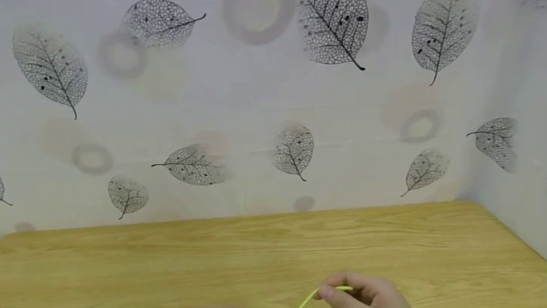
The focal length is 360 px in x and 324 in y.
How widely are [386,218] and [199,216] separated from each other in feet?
1.243

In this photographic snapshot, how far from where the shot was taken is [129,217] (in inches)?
27.89

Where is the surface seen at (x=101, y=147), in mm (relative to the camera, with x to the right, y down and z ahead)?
(-301, -16, 596)

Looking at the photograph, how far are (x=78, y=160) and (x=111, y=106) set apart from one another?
13.8cm

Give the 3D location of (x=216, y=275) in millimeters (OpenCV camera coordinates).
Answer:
(-94, 230, 583)

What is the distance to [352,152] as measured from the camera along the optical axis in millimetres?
714

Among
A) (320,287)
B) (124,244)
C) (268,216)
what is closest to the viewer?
(320,287)

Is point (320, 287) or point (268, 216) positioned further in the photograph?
point (268, 216)

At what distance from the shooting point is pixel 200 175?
671 mm

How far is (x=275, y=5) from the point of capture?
0.540 metres

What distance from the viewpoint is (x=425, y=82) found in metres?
0.660

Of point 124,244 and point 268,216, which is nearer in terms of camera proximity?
point 124,244

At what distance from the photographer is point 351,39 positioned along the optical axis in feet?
1.947

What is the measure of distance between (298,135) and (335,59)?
0.145 metres

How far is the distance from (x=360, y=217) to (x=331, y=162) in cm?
14.8

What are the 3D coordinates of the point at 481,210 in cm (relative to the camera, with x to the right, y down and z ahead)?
(40.5, 12.9, 78.7)

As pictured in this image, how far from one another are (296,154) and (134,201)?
33.1 cm

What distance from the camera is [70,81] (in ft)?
1.732

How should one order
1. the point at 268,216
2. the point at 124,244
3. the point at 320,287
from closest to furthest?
the point at 320,287, the point at 124,244, the point at 268,216

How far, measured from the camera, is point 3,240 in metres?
0.632

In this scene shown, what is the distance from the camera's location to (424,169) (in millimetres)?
765

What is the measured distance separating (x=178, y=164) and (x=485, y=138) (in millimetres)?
575
